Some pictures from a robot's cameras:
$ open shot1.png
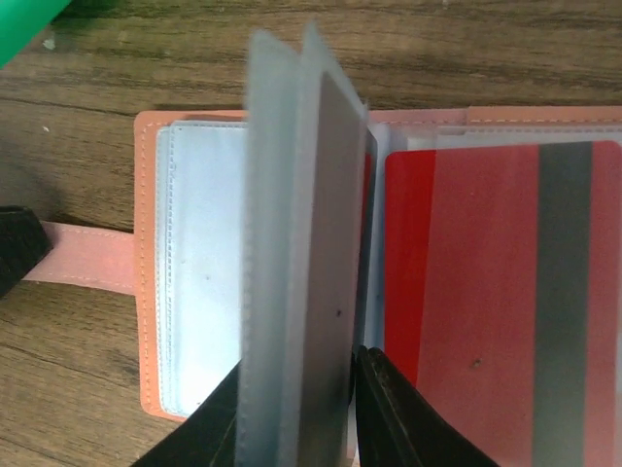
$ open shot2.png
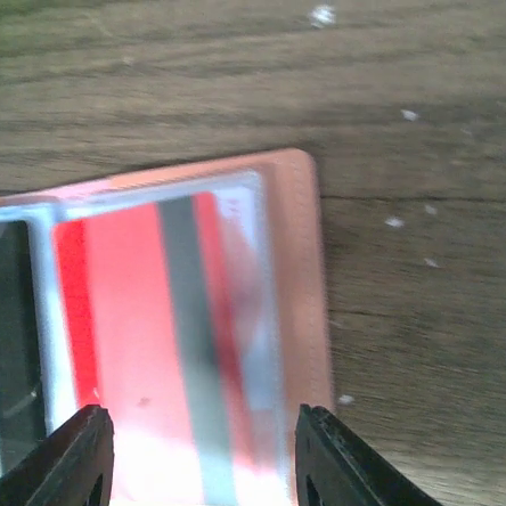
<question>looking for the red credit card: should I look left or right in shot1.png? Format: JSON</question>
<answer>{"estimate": "right"}</answer>
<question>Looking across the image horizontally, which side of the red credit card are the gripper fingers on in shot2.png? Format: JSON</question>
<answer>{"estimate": "right"}</answer>
